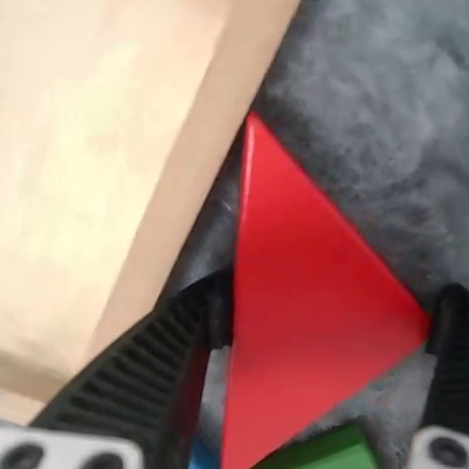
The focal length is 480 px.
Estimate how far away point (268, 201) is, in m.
0.10
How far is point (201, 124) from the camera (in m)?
0.09
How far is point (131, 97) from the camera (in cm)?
10.0
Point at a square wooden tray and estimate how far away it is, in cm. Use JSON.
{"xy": [90, 79], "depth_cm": 9.9}
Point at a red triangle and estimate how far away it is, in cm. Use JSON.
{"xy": [325, 318], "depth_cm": 11.1}
